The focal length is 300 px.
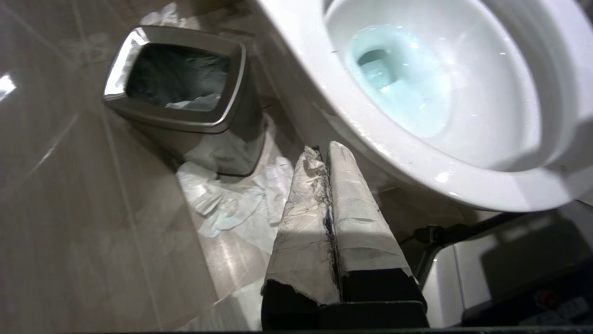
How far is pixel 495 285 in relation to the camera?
1.438ft

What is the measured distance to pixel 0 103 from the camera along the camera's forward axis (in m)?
0.30

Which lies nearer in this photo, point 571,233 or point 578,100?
point 578,100

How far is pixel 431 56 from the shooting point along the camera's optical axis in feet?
1.79

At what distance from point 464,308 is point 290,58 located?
0.43 meters

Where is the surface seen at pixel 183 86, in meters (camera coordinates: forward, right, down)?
(0.633, -0.239, -0.170)

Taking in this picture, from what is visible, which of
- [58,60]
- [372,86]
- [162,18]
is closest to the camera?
[58,60]

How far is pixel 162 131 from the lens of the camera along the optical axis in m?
0.52

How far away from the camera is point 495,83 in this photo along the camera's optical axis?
0.47m

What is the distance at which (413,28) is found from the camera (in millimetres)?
547

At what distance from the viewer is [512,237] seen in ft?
1.51

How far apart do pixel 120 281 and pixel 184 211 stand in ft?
1.08

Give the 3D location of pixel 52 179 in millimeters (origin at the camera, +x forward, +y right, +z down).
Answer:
(330, -273, 14)

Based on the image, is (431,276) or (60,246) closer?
(60,246)

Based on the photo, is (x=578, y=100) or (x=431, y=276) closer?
(x=578, y=100)

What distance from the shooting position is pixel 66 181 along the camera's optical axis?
35.3 centimetres

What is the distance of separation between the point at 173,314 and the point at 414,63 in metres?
0.60

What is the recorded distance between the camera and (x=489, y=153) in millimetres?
435

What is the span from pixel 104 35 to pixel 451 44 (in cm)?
73.0

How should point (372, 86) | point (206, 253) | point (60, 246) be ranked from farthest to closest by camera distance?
point (206, 253) → point (372, 86) → point (60, 246)

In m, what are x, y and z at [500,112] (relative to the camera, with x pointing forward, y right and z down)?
(0.453, 0.310, -0.083)

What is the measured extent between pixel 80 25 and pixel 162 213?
1.291 ft

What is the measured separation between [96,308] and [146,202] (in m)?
0.24
